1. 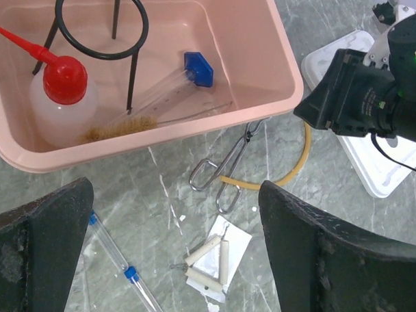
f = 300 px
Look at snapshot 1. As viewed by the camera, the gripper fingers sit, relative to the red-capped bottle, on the right.
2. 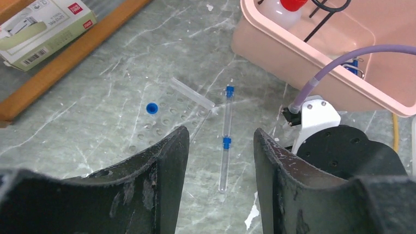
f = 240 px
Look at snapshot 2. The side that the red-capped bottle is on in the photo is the right.
